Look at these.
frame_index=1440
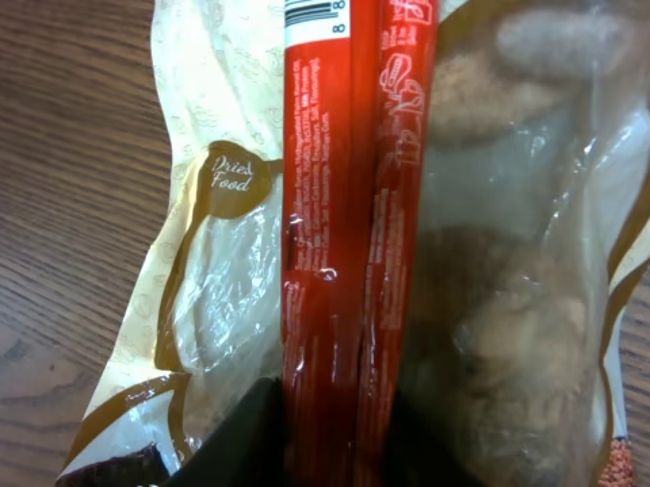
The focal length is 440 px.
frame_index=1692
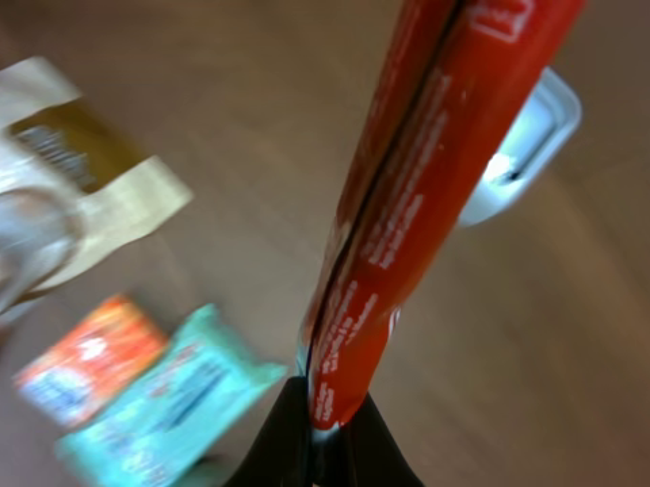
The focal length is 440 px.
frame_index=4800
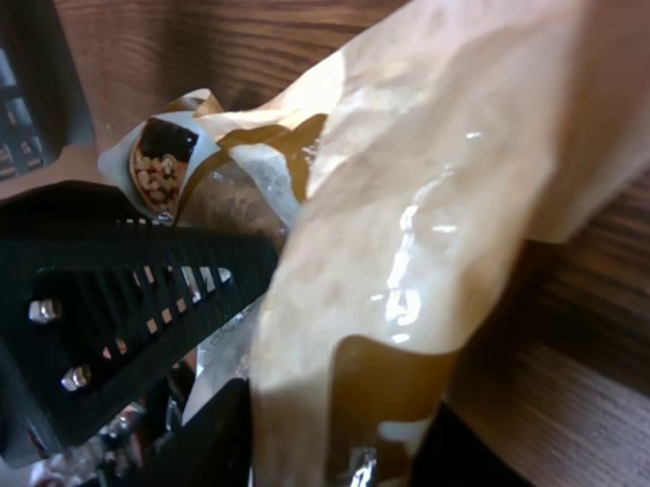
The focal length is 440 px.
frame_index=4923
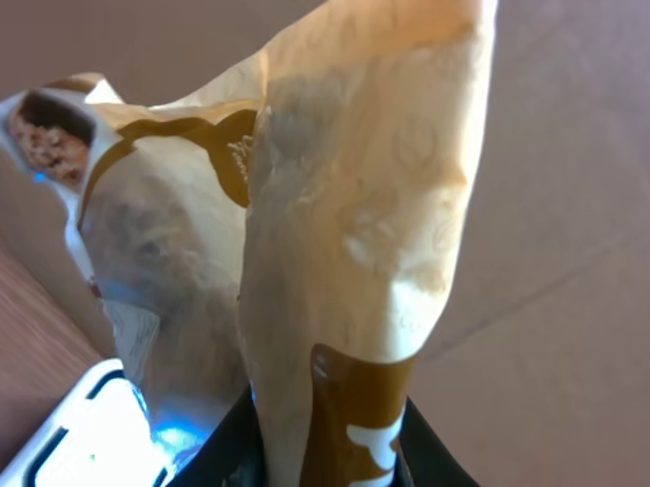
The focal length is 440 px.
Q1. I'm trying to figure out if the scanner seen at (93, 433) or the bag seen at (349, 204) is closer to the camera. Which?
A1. the bag

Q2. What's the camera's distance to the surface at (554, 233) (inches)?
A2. 10.9 inches

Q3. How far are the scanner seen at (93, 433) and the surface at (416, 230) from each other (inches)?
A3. 11.1 inches

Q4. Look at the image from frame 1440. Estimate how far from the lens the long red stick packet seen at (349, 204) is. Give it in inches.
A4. 3.0 inches

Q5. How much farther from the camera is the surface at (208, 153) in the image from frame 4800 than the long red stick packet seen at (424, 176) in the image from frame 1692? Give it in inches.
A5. 3.1 inches

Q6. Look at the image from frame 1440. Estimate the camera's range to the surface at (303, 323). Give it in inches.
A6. 3.0 inches

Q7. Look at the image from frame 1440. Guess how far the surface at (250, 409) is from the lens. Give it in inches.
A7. 3.0 inches

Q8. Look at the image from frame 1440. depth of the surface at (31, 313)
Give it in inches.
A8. 6.2 inches

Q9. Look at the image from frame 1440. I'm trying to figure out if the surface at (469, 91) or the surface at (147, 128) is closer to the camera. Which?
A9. the surface at (469, 91)

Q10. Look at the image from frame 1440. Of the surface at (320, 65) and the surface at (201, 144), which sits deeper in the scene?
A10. the surface at (201, 144)

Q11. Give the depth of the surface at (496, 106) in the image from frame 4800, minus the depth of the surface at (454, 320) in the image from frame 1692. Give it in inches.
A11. -12.7 inches

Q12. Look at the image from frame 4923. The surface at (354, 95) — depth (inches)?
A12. 2.6 inches

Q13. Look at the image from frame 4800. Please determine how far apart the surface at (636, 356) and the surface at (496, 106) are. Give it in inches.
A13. 2.1 inches

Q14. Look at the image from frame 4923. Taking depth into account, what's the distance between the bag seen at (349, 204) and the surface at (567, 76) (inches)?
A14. 9.9 inches

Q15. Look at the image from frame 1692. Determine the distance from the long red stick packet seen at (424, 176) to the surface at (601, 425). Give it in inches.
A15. 18.9 inches

